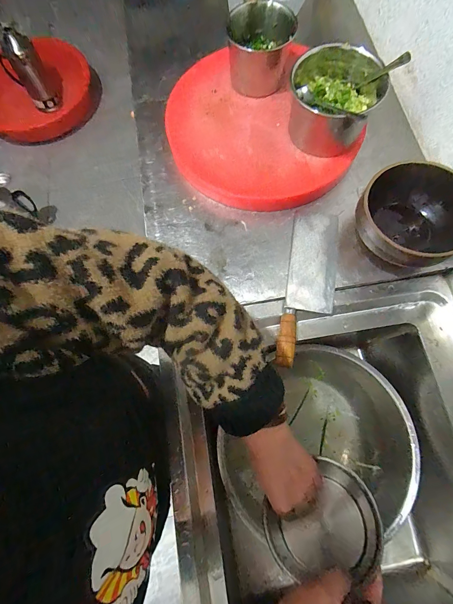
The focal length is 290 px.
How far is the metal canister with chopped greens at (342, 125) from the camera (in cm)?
53.3
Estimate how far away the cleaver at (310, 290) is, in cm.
52.9
